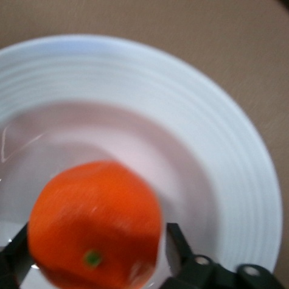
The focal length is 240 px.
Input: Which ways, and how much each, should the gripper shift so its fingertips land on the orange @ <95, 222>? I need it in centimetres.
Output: I'd say 0.0 centimetres to the left, 3.3 centimetres up and 5.4 centimetres back.
